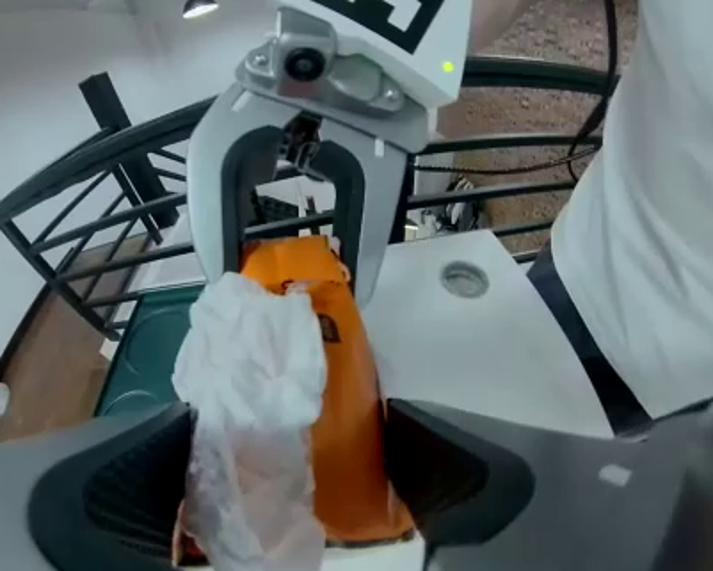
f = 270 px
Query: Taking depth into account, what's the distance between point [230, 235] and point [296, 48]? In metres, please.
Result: Roughly 0.087 m.
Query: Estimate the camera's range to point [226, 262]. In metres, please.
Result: Roughly 0.117 m.
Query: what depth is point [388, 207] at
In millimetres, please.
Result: Roughly 136 mm.
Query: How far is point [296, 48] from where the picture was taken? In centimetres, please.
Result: Roughly 8.1 cm.
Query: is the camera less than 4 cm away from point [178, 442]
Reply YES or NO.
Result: NO.
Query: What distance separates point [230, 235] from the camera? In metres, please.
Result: Roughly 0.116 m.
